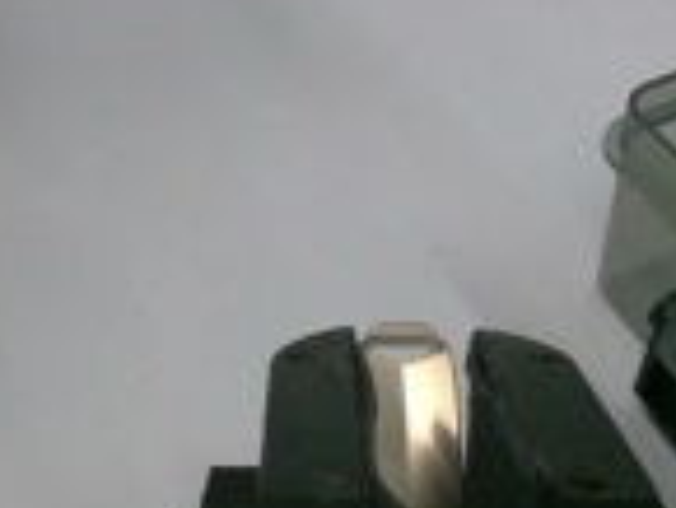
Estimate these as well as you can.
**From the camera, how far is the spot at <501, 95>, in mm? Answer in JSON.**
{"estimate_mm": 214}

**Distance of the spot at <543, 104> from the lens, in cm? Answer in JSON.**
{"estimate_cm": 21.1}

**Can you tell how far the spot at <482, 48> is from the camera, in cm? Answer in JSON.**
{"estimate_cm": 22.4}

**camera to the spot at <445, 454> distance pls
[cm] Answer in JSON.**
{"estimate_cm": 9.7}

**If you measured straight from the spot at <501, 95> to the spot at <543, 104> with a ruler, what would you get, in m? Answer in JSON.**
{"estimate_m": 0.009}

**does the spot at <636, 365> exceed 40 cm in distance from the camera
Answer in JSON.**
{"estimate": false}

